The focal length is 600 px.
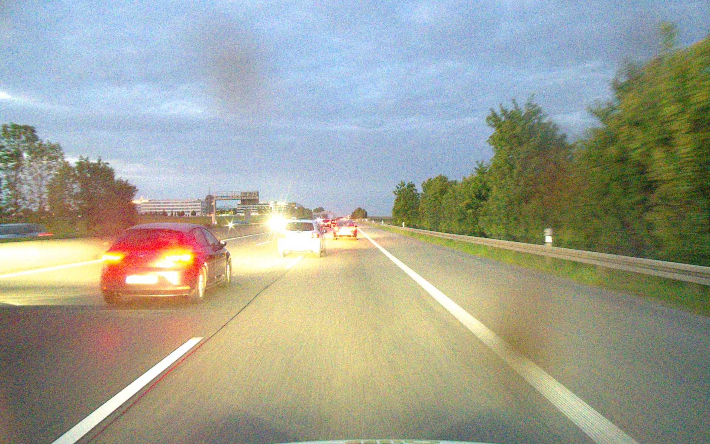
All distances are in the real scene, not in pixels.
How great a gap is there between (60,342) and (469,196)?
1486 inches

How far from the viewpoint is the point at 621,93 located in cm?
2124

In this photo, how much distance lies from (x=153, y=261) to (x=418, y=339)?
4075 millimetres

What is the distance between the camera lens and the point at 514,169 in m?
32.0

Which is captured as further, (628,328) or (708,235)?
(708,235)

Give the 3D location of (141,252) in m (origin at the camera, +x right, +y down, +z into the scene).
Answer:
(-3.28, 0.48, 8.91)

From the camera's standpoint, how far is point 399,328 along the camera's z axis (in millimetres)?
8616

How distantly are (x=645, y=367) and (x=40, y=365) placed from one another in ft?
21.2

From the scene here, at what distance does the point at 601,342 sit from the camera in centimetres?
767

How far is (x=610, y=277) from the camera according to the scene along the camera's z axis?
14.7 metres

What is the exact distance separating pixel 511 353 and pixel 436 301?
458cm

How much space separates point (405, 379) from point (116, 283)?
16.0 ft

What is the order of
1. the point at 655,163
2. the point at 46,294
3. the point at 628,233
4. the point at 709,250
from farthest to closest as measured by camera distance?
the point at 628,233
the point at 655,163
the point at 709,250
the point at 46,294

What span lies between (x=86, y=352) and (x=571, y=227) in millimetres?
18671

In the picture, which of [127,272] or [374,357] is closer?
[374,357]

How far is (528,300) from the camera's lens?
11695mm

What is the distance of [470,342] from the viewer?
766cm

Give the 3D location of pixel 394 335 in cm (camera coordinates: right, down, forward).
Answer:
(46, 152, 815)

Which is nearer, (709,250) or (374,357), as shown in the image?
(374,357)

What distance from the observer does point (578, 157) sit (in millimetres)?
22795

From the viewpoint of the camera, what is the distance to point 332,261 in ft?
73.4

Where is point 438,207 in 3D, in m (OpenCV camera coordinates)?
(7.63, -1.02, 58.49)

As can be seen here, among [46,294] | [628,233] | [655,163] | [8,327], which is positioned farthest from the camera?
[628,233]
